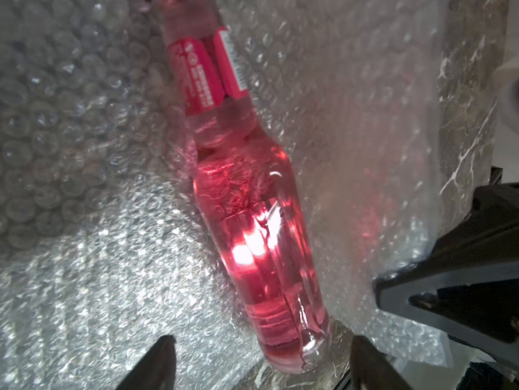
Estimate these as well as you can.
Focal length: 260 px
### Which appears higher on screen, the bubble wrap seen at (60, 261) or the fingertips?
The bubble wrap seen at (60, 261) is higher in the picture.

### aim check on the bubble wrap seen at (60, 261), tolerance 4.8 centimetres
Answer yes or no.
No

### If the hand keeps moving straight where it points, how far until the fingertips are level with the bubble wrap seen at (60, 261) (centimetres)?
Roughly 3.5 centimetres ahead of the tips.

